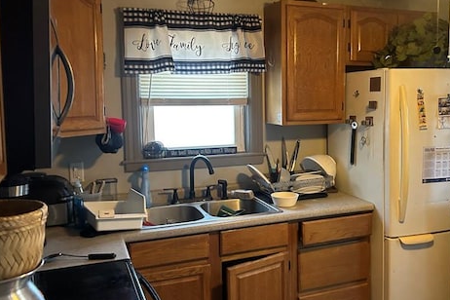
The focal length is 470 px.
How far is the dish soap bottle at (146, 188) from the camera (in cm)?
280.5
